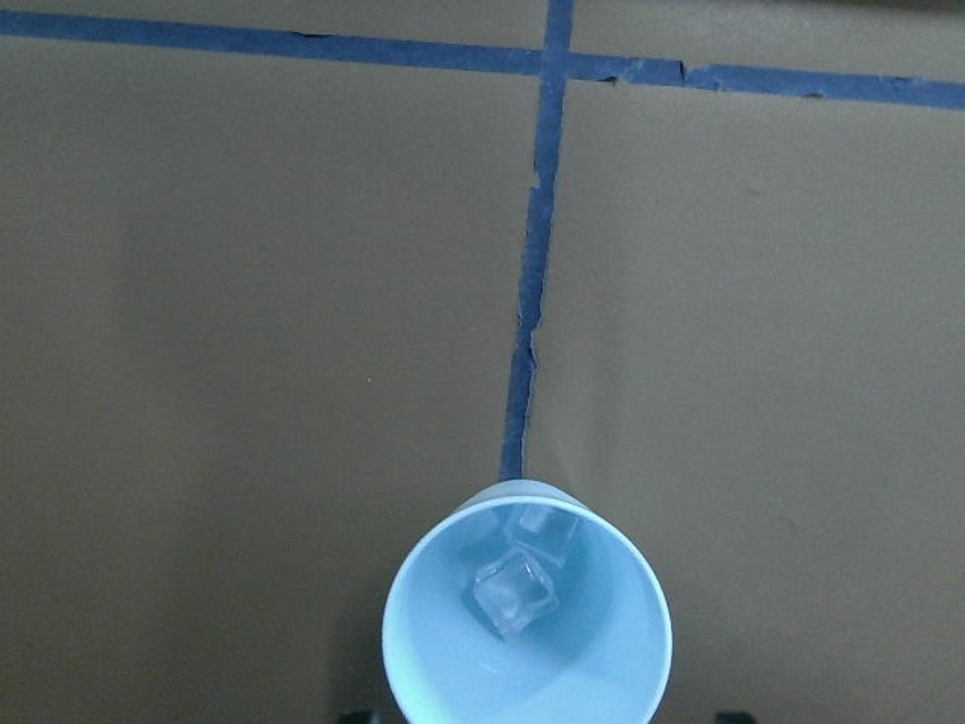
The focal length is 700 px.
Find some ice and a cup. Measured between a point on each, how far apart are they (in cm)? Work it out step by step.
Ice: at (514, 592), depth ≈ 25.7 cm
Cup: at (591, 662), depth ≈ 22.4 cm
Difference in the image plane ≈ 2.6 cm
Depth difference = 25.7 - 22.4 = 3.3 cm
Distance = sqrt(difference in the image plane^2 + depth difference^2) = sqrt(2.6^2 + 3.3^2) = 4.2 cm
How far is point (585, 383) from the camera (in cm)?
26.4
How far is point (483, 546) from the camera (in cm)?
26.0
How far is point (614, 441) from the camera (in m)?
0.263
